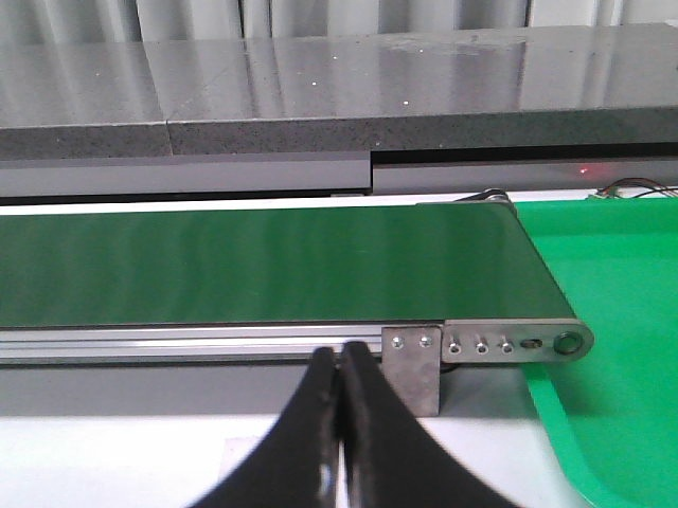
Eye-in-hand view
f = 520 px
<question>What is the distance between the camera and the surface at column 534, row 343, in cm? Leave out the unit.</question>
<answer>29.4</answer>
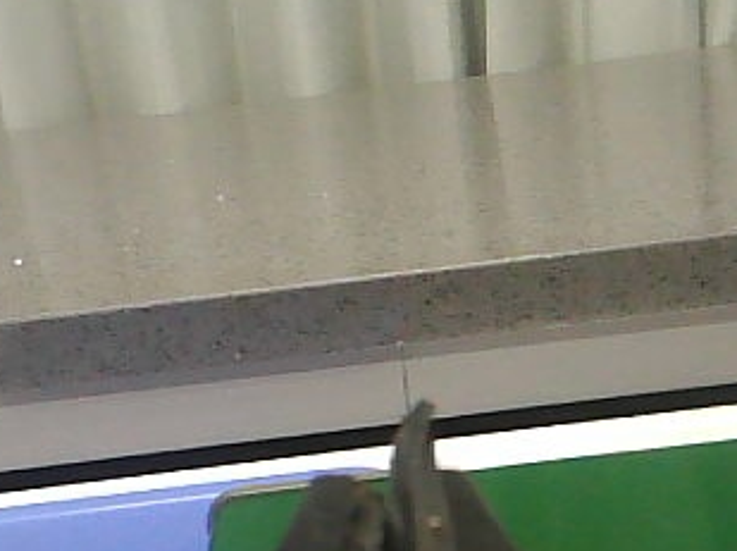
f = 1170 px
<question>What is the distance between the camera and the surface at column 261, row 67, in cm? Leave out the unit.</question>
<answer>119.7</answer>
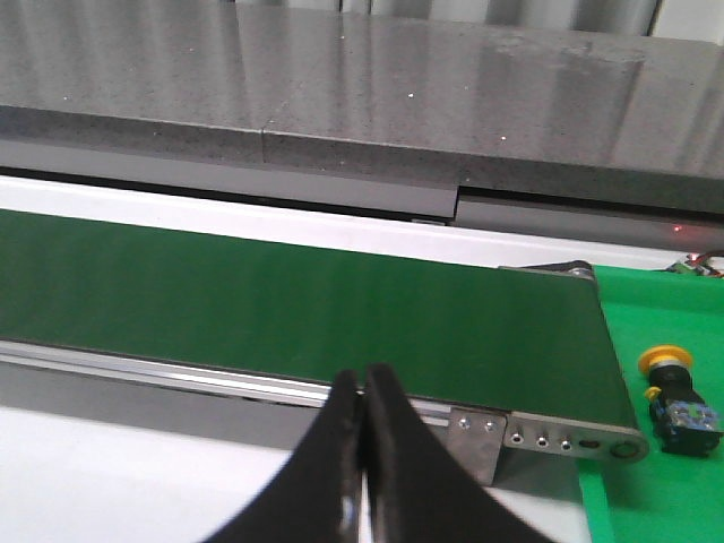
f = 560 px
<question>What is the distance between the camera and the surface at column 655, row 147, in cm? Leave out the unit.</question>
<answer>60.4</answer>
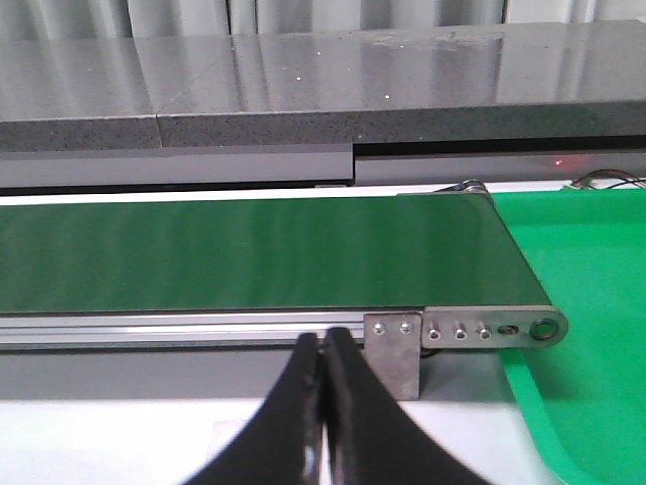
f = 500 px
<question>What is the distance between the camera and the surface at column 593, row 170, in cm? Leave out the unit.</question>
<answer>59.3</answer>
